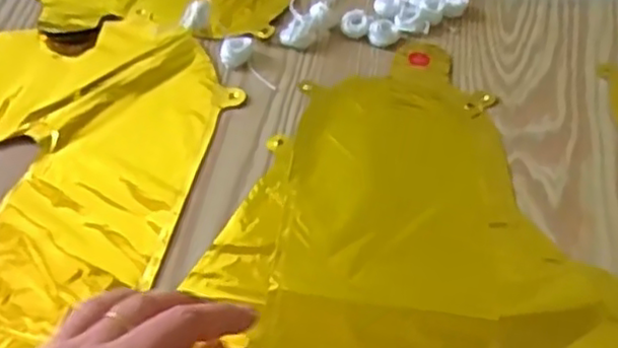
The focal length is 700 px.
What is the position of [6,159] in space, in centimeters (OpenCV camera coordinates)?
(-18.3, -0.8, 43.4)

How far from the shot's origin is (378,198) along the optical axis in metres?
0.422

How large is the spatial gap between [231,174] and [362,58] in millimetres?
140

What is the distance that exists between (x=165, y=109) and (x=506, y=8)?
27.7cm

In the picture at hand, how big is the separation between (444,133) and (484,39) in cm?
10.8

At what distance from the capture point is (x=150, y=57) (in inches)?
19.51

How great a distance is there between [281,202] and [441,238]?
98 mm

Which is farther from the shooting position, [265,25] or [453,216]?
[265,25]

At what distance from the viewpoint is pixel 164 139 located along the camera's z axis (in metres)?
0.449

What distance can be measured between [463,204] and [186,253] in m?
0.167

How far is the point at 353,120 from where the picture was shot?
46.3cm

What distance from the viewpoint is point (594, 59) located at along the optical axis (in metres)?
0.512

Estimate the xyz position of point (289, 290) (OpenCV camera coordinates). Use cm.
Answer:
(-1.0, 6.4, 38.0)

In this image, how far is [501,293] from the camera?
381 mm

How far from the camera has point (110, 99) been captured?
47.0 centimetres

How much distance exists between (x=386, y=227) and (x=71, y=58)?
0.253 m

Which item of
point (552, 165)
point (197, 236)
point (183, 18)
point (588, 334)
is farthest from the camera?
point (183, 18)

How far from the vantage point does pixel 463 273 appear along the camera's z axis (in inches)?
15.36

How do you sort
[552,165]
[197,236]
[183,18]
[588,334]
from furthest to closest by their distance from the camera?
1. [183,18]
2. [552,165]
3. [197,236]
4. [588,334]

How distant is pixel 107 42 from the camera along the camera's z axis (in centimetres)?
50.9

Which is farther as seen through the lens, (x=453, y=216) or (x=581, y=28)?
(x=581, y=28)

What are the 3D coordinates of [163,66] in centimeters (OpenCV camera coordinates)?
(-10.0, -7.4, 49.1)

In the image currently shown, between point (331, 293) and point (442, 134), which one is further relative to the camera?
point (442, 134)
